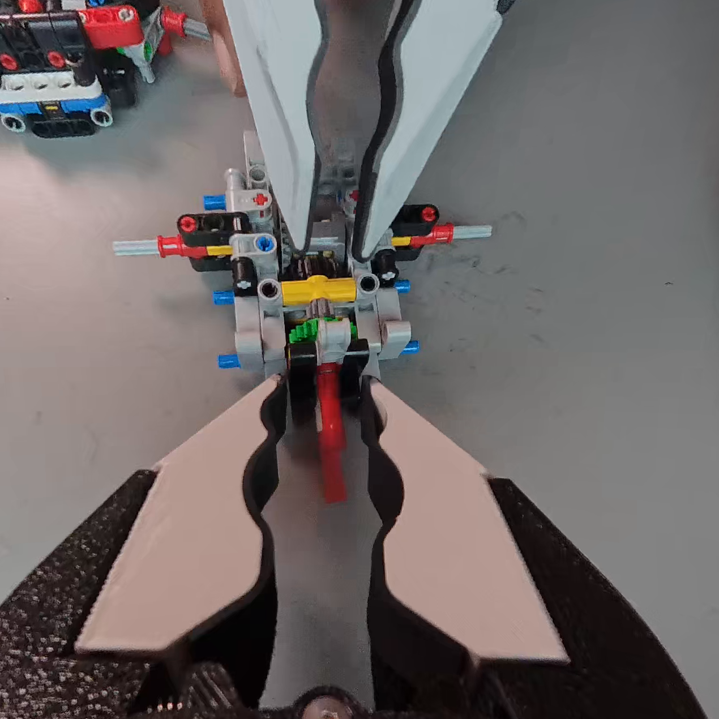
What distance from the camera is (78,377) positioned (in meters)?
0.159

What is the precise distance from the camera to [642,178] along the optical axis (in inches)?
8.42

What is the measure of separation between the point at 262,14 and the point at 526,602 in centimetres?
13.4

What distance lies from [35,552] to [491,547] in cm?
15.1

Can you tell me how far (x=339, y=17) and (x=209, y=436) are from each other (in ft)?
0.656

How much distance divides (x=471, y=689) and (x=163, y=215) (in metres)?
0.184

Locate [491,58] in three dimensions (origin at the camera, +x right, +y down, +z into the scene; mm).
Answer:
(53, -122, 223)

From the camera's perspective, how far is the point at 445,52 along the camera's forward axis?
126 millimetres

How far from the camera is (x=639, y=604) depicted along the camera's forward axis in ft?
0.520

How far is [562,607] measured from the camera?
0.217 ft

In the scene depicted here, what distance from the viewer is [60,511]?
0.143 metres

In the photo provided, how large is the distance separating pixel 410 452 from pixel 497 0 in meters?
0.107

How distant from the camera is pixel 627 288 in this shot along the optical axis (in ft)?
0.648

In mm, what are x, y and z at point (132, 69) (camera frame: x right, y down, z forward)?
(-90, -109, 192)

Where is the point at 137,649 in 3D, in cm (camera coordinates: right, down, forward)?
(-3.1, 4.0, 5.5)

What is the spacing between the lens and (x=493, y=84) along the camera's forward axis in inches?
8.65

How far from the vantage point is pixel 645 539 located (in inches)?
6.54
